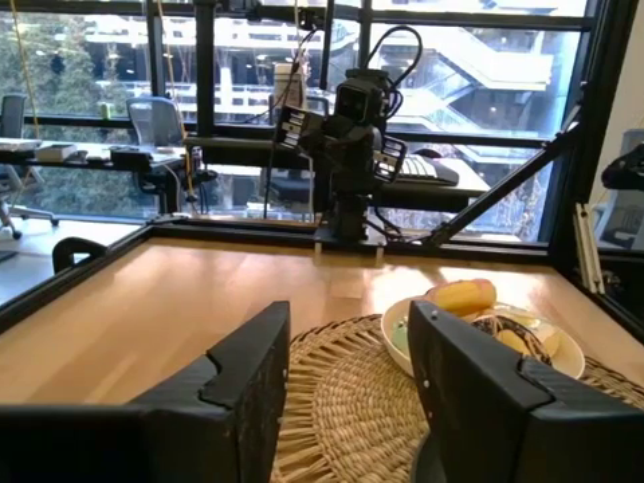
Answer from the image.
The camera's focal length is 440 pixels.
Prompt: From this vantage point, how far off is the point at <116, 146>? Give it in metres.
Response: Around 1.995 m

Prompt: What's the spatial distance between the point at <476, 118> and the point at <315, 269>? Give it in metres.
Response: Around 2.929 m

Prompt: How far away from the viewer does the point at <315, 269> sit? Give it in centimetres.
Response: Around 68.5 cm

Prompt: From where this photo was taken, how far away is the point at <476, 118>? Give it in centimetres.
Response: Around 321.1 cm

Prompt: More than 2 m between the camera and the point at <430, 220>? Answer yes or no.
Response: No

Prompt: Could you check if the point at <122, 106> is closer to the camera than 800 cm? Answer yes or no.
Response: Yes

